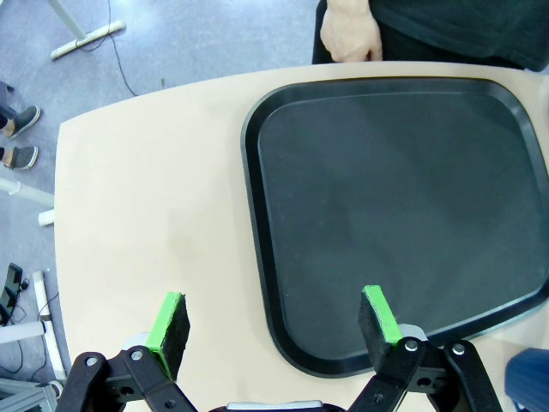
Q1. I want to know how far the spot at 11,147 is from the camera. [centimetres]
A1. 127

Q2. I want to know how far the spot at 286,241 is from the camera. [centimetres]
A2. 26

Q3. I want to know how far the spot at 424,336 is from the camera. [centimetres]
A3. 10

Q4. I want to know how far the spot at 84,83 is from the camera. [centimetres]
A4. 131

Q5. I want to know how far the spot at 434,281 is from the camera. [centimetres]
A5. 25

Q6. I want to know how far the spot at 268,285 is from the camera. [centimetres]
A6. 25

